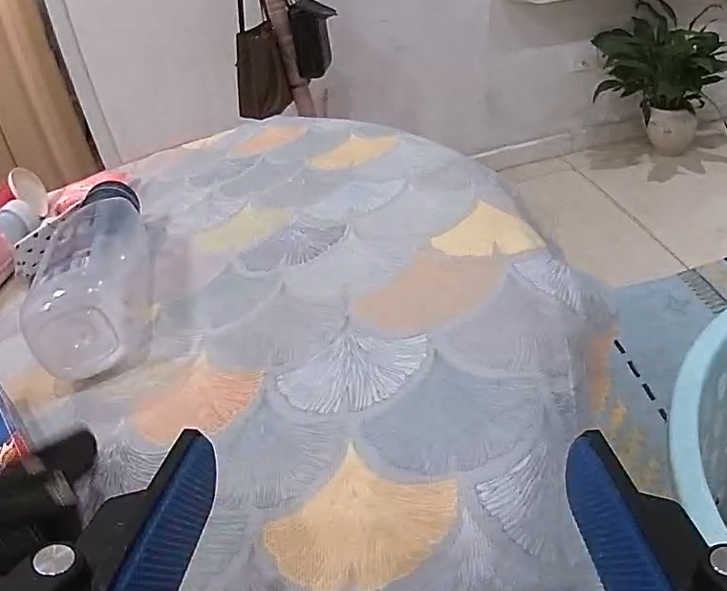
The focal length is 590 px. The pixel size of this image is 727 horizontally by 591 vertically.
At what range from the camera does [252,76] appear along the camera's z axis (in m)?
1.461

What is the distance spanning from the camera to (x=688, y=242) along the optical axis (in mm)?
1413

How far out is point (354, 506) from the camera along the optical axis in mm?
165

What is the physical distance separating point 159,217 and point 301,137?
0.397 feet

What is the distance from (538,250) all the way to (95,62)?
72.71 inches

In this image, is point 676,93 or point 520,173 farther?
point 520,173

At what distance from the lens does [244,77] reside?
4.818 feet

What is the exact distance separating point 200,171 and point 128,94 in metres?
1.551

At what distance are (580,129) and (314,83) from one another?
965mm

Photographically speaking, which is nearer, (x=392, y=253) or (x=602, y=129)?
(x=392, y=253)

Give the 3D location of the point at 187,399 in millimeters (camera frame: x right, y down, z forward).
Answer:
(-70, 41, 226)

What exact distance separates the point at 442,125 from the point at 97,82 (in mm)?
1164

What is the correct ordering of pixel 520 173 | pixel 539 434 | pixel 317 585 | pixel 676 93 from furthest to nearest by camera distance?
pixel 520 173 > pixel 676 93 > pixel 539 434 > pixel 317 585

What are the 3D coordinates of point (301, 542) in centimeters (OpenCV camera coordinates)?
(-1.9, 7.1, 15.9)

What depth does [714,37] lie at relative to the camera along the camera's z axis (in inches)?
62.43

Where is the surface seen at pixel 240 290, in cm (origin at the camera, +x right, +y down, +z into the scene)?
(-5.9, -0.3, 27.9)

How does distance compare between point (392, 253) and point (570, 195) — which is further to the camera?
point (570, 195)

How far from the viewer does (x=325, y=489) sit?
0.174 meters

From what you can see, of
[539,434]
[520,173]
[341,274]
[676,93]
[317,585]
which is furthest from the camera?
[520,173]

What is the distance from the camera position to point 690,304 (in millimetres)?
663

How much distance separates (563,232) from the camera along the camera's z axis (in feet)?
5.242

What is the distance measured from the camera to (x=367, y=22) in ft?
5.601

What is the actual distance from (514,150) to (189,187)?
1752 mm
